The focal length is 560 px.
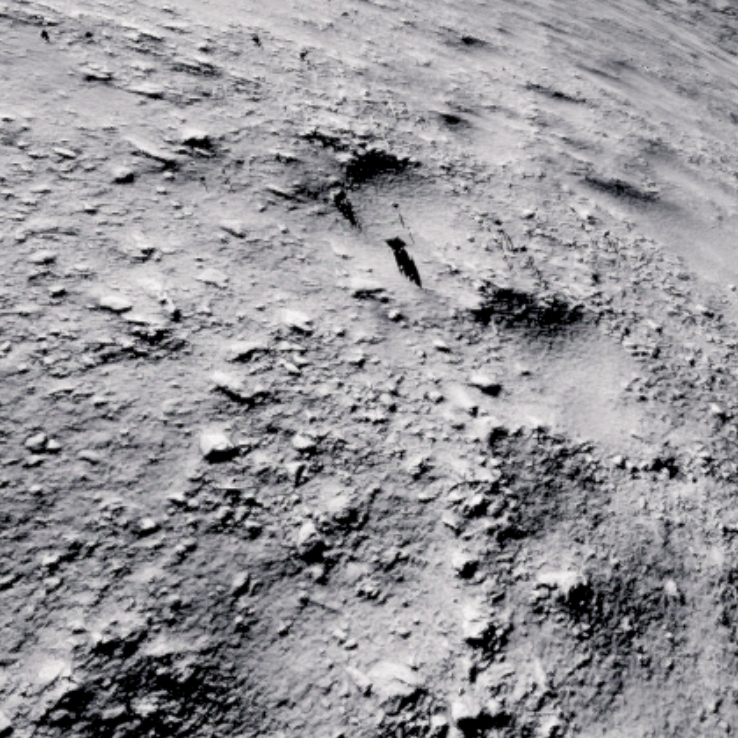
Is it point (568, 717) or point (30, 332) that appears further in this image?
point (30, 332)

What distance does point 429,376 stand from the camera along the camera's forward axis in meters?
1.79

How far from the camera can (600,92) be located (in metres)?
6.58

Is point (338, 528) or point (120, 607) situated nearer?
point (120, 607)

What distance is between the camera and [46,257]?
1478 millimetres

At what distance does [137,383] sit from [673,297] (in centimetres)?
287

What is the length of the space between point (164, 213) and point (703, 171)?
18.8 ft

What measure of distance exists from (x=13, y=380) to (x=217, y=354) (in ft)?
1.57

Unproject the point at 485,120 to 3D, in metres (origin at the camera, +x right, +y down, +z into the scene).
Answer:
(0.83, -1.77, 4.16)

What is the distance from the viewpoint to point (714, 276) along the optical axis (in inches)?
145

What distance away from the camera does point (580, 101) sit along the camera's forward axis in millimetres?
5884

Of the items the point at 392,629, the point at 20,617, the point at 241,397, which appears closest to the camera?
the point at 20,617

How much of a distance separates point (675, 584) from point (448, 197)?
1970 millimetres

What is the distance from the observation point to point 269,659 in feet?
3.37

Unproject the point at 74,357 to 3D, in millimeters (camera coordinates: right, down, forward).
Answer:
(-695, -25, 1295)

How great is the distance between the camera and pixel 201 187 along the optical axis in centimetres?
201

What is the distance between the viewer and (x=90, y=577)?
100cm

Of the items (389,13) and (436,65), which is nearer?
(436,65)

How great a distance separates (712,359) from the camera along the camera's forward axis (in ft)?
9.11

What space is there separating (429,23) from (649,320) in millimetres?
4516

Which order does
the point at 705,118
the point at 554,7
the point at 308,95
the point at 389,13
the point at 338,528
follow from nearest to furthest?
the point at 338,528 → the point at 308,95 → the point at 389,13 → the point at 705,118 → the point at 554,7

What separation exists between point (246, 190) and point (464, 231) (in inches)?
41.0

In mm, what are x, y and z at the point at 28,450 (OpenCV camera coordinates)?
(-693, 168, 1105)
